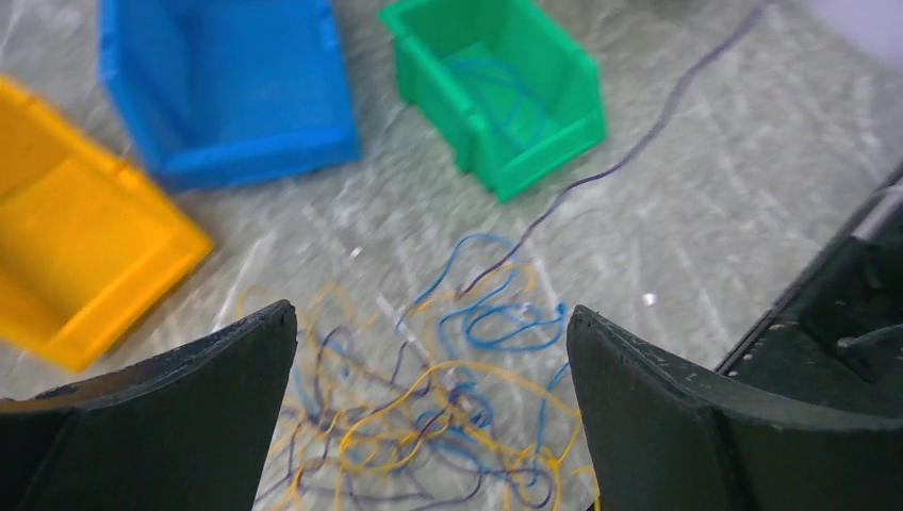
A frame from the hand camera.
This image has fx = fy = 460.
Q: hand left of the yellow bin located at (101, 245)?
(a) No
(b) Yes
A: a
Q: is the blue bin located at (224, 68) within 20 centimeters of the gripper fingertips, measured straight-line?
(a) Yes
(b) No
A: b
Q: If the yellow bin located at (101, 245) were slid to the blue bin located at (224, 68), which way would it move in the image, down or up?
(a) down
(b) up
A: b
Q: In the direction the gripper is pointing, would moving 9.8 centimeters leave the fingertips short of the yellow bin located at (101, 245)?
(a) Yes
(b) No
A: a
